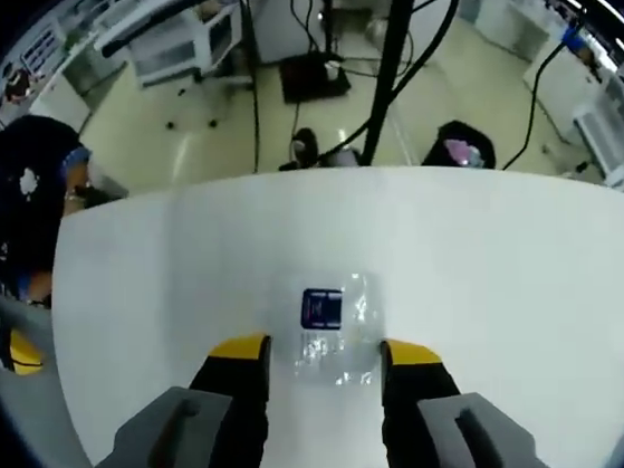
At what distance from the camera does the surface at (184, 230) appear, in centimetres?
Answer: 14.7
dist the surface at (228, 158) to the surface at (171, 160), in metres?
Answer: 0.374
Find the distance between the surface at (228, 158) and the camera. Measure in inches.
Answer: 42.3
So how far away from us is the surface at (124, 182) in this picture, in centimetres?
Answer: 109.5
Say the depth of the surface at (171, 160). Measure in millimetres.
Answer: 1103
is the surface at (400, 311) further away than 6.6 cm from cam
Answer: yes
